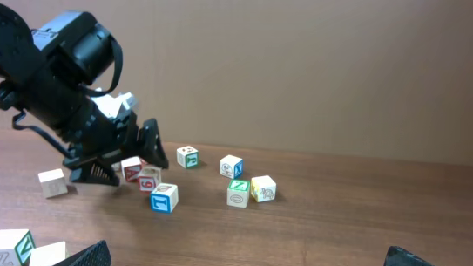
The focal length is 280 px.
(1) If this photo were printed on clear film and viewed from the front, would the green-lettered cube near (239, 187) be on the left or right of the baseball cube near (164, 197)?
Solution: Right.
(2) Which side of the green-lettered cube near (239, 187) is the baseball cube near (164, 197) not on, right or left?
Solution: Right.
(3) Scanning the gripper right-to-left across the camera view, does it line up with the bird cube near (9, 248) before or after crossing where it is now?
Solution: After.
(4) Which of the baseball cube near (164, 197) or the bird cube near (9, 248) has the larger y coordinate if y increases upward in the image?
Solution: The baseball cube.
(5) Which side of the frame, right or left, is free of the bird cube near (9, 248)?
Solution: Right.
